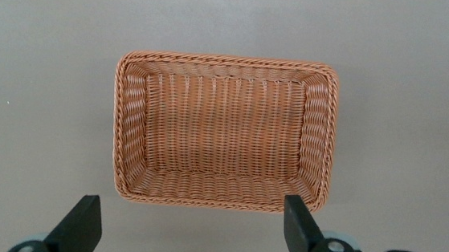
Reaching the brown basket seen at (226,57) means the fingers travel 31 mm to the right, 75 mm up and 315 mm forward.
